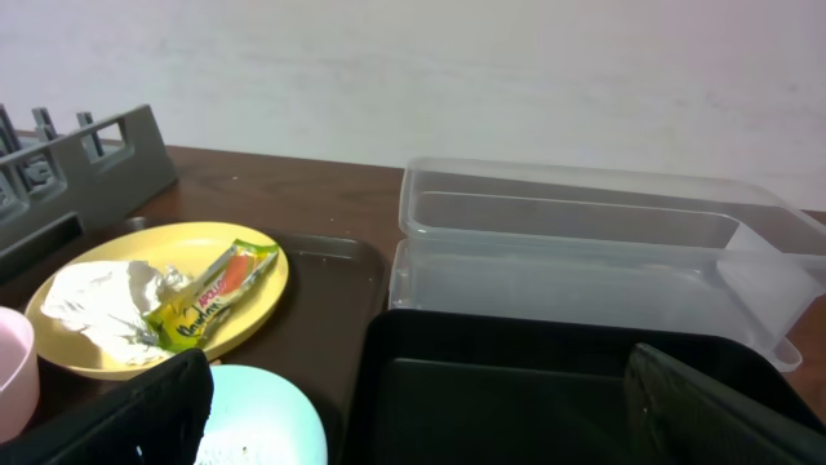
1. To be horizontally centred in the wrist-camera photo, does the plate seen at x=185, y=244 need to move right or left?
right
2. Please identify whether the light blue bowl seen at x=262, y=430 or the black tray seen at x=485, y=389 is closer to the gripper's fingertips.
the light blue bowl
3. Depth from the camera, the plate seen at x=185, y=244 as reference: is the light blue bowl seen at x=262, y=430 farther or closer?
closer
4. If the robot picked up the plate seen at x=185, y=244 and carried it over to the light blue bowl seen at x=262, y=430, would it move up or down in the image?
down
